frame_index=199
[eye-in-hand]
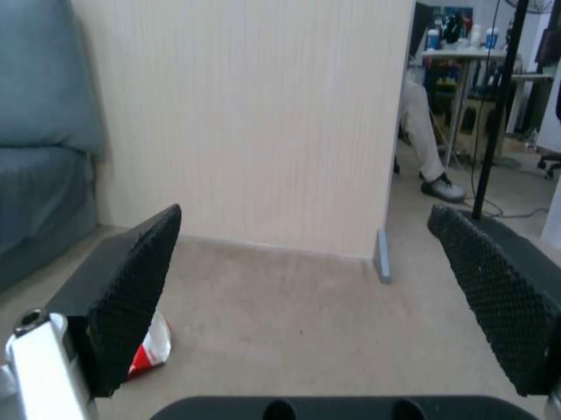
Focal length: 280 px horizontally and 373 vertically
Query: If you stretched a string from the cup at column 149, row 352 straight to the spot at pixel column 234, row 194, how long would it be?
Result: Just about 23.4 inches.
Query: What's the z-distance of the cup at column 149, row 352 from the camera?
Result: About 26.6 inches.
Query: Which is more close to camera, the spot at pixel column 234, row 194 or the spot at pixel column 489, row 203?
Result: The spot at pixel column 234, row 194 is closer to the camera.
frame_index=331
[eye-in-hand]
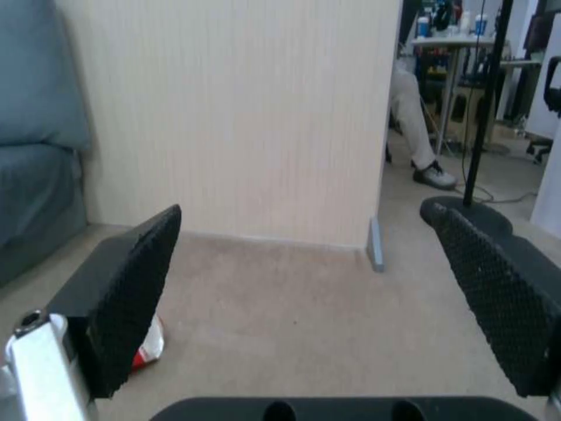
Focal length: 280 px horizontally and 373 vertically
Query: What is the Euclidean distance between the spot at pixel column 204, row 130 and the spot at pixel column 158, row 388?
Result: Roughly 27.5 inches.
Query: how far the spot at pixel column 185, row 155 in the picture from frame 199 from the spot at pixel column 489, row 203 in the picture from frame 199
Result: About 71.0 inches.
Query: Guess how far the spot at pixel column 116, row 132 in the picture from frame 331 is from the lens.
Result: It's about 44.4 inches away.
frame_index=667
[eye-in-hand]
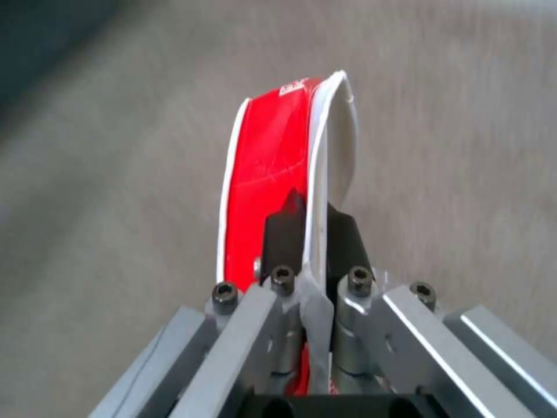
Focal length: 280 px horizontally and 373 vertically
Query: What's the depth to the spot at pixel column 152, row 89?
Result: About 17.4 inches.
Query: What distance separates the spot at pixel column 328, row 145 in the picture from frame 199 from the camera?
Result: Approximately 42.1 inches.
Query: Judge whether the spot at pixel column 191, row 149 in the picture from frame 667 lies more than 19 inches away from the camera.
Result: no
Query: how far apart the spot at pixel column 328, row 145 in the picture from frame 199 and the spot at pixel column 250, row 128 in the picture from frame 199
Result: About 11.7 inches, straight-line.
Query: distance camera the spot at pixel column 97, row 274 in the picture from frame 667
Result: Somewhere near 12.2 inches.
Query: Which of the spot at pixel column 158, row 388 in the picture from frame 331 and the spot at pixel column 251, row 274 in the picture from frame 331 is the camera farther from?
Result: Farther: the spot at pixel column 251, row 274 in the picture from frame 331
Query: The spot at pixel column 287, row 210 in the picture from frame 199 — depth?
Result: The spot at pixel column 287, row 210 in the picture from frame 199 sits about 45.7 inches away.
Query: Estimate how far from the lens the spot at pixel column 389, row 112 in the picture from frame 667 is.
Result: Roughly 14.5 inches from the viewpoint.
